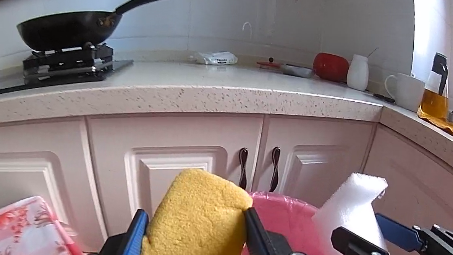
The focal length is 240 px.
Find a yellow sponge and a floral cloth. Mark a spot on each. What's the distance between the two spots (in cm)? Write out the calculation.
Yellow sponge: at (195, 235), depth ≈ 10.9 cm
Floral cloth: at (6, 234), depth ≈ 27.6 cm
Difference in the image plane ≈ 32.3 cm
Depth difference = 27.6 - 10.9 = 16.7 cm
Distance = sqrt(difference in the image plane^2 + depth difference^2) = sqrt(32.3^2 + 16.7^2) = 36.4 cm
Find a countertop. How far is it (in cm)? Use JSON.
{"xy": [197, 88], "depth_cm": 31.4}
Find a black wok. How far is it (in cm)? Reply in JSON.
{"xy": [71, 30], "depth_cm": 42.8}
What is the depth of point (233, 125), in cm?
37.6
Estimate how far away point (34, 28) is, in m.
0.390
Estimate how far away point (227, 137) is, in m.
0.384
